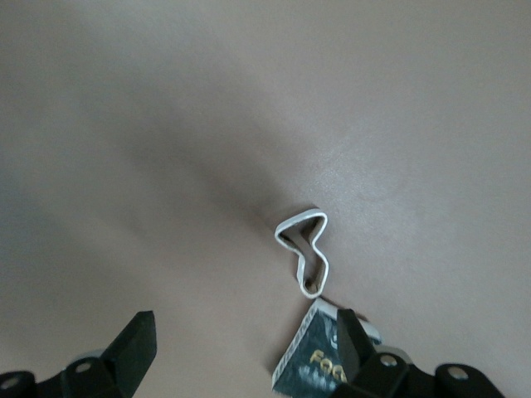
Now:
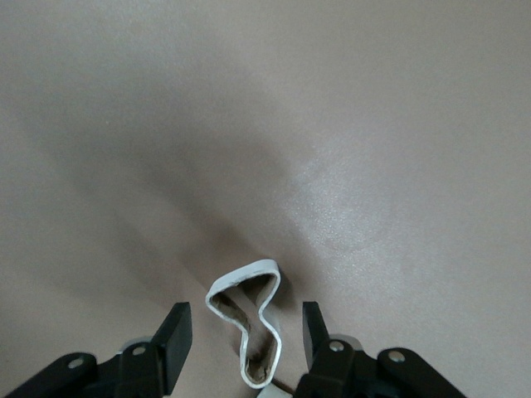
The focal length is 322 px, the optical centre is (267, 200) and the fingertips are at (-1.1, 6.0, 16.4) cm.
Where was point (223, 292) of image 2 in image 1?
[286, 230]
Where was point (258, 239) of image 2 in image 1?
[309, 193]
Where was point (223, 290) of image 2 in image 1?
[287, 228]
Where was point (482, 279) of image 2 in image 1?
[478, 220]
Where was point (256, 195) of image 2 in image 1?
[307, 162]
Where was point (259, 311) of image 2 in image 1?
[312, 243]
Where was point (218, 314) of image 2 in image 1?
[284, 245]
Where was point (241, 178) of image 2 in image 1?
[290, 153]
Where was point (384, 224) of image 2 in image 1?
[402, 181]
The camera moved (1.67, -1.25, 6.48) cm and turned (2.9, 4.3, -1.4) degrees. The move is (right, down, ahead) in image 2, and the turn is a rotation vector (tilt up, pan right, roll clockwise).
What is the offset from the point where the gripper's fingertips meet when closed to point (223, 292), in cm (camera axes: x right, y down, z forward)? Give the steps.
In image 1: (286, 230)
Lens distortion: small
Corrected for the turn = (286, 230) rotated by (-2.9, -4.3, 1.4) degrees = (261, 247)
Disparity in y = 247 − 292 = -45 px
Pixels from centre = 247 − 200 = 47 px
Depth = (focal length × move down − pixels from centre × move ahead) ÷ disparity = (322 × (-1.25) − 47 × 6.48) ÷ (-45) = (-402.5 − 304.56) ÷ (-45) = -707.06 ÷ (-45) = 15.7 cm
Right of the camera = (x − centre x) × depth ÷ focal length = (223 − 267) × 15.7 ÷ 322 = -2.1 cm
Down from the camera = (y − centre y) × depth ÷ focal length = (292 − 200) × 15.7 ÷ 322 = 4.5 cm
From the fingertips = (right, down, depth) − fingertips = (-2.1, 4.5, 15.7) − (-1.1, 6.0, 16.4) = (-1.0, -1.5, -0.7) cm
Between the fingers? maybe
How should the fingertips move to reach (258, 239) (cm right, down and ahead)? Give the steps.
In image 1: (309, 193)
Lens distortion: small
Corrected for the turn = (309, 193) rotated by (-2.9, -4.3, 1.4) degrees = (285, 210)
Disparity in y = 210 − 239 = -29 px
Pixels from centre = 210 − 200 = 10 px
Depth = (focal length × move down − pixels from centre × move ahead) ÷ disparity = (322 × (-1.25) − 10 × 6.48) ÷ (-29) = (-402.5 − 64.8) ÷ (-29) = -467.3 ÷ (-29) = 16.1 cm
Right of the camera = (x − centre x) × depth ÷ focal length = (258 − 267) × 16.1 ÷ 322 = -0.5 cm
Down from the camera = (y − centre y) × depth ÷ focal length = (239 − 200) × 16.1 ÷ 322 = 2.0 cm
From the fingertips = (right, down, depth) − fingertips = (-0.5, 2.0, 16.1) − (-1.1, 6.0, 16.4) = (0.6, -4.0, -0.3) cm
Between the fingers? no
